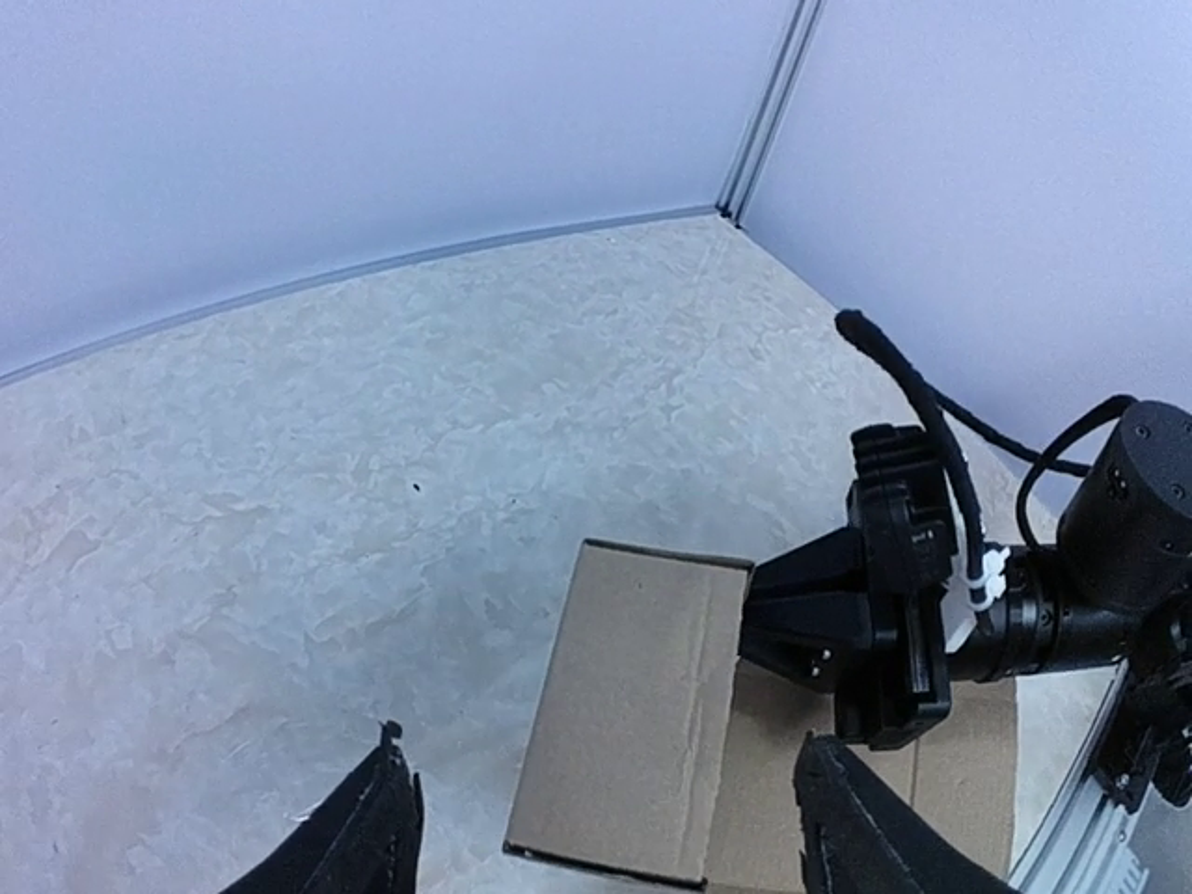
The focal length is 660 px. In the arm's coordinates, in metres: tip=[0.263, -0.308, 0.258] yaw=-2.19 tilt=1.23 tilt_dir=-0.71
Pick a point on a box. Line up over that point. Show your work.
Box: pixel (663, 744)
Spot straight below the gripper: (525, 854)
Gap right in the picture ≈ 0.038 m
Gap up in the picture ≈ 0.033 m
Picture right, in the arm's axes = (cos(yaw), sin(yaw)) = (cos(-2.19), sin(-2.19)) = (-0.580, -0.814)
Picture up, in the arm's axes = (-sin(yaw), cos(yaw)) = (0.814, -0.580)
Move = gap right × picture right + gap up × picture up = 0.038 × (-0.580, -0.814) + 0.033 × (0.814, -0.580) = (0.005, -0.050) m
New position = tip + move = (0.263, -0.308) + (0.005, -0.050) = (0.268, -0.358) m
Distance to move = √(0.005² + (-0.050)²) = 0.050 m
Lined up before the move (within 0.02 m)? 0.050 ≥ 0.02, so no
